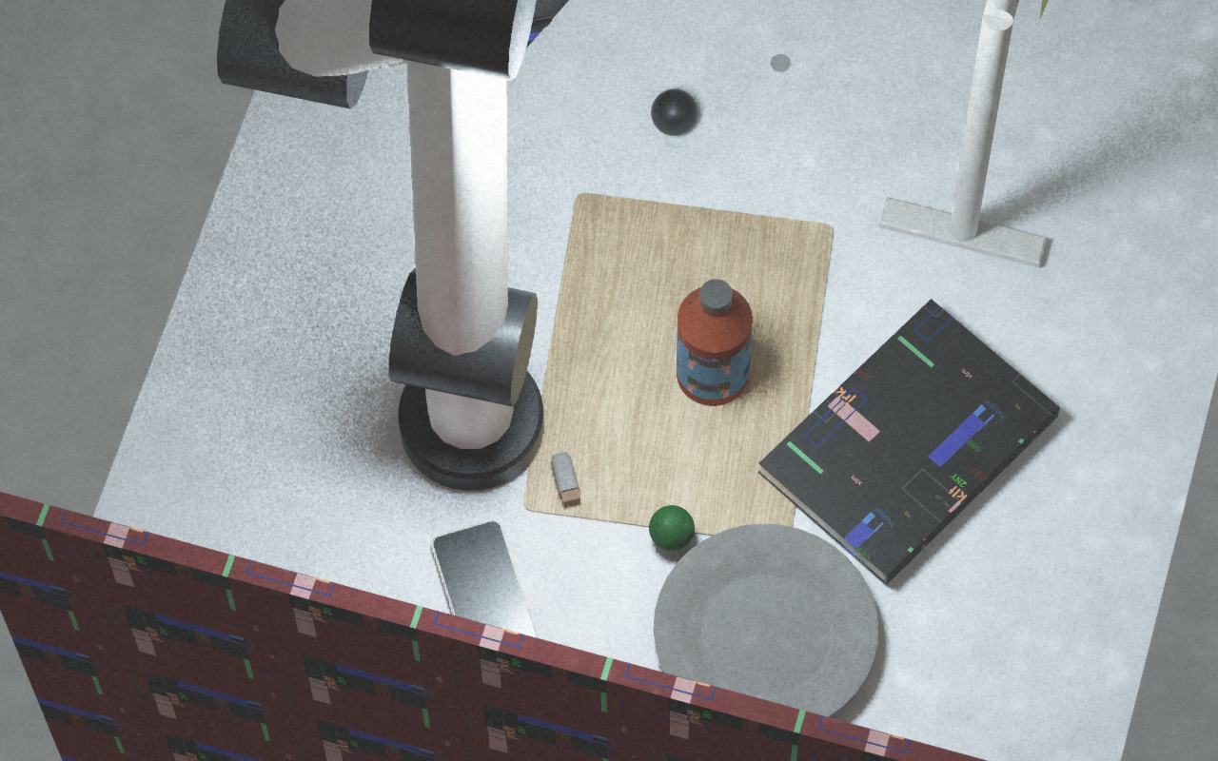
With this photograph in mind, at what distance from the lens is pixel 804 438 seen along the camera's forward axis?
11.805 ft

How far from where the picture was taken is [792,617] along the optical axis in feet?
11.63

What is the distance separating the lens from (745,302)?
354.4 cm

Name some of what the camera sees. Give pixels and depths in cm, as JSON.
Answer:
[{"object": "ball", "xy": [674, 112], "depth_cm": 372.5}, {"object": "phone", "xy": [482, 577], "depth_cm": 355.9}]

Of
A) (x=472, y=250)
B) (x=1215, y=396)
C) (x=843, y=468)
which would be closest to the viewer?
(x=472, y=250)

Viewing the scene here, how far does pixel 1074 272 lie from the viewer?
369.7cm

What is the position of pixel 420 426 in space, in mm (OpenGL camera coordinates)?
(-177, -43, -3592)

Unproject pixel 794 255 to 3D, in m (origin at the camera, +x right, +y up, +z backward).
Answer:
(0.179, 0.121, -3.704)

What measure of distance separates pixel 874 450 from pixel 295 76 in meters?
0.71

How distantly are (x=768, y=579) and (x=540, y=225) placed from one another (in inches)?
16.96

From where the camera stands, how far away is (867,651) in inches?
138.30

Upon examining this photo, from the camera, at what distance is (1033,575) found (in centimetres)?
356.4

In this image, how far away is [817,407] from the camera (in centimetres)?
361.1

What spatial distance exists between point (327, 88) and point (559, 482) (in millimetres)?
542

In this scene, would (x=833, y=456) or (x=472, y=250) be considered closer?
(x=472, y=250)

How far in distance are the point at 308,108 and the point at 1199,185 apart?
2.877ft

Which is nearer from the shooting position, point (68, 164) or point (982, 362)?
point (982, 362)

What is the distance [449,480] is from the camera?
11.758ft
